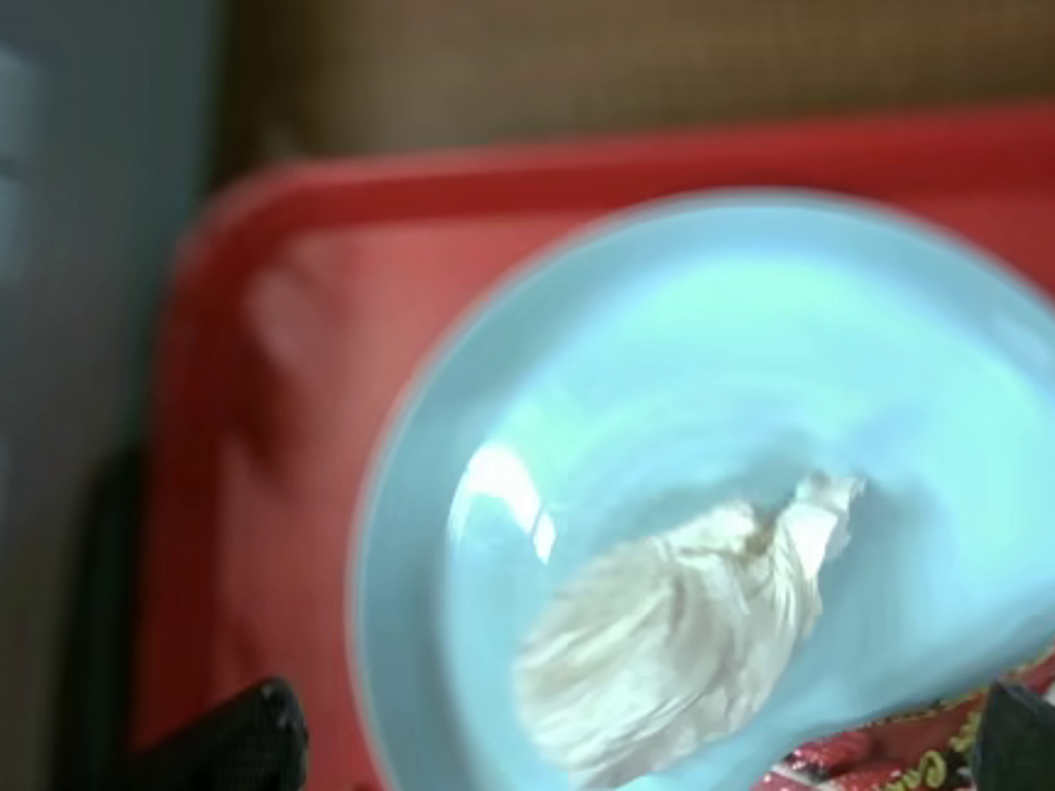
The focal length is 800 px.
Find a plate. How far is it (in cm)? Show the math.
Pixel: (762, 334)
Edges: (689, 199), (806, 735)
Apparent size = sqrt((806 - 689)**2 + (735 - 199)**2) = 549 px
Real size ~ 12.3 cm
Distance = focal length * real size / apparent size = 800 * 12.3 / 549 = 17.9 cm
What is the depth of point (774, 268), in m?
0.18
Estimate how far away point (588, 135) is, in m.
0.21
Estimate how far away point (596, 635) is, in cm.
18.8
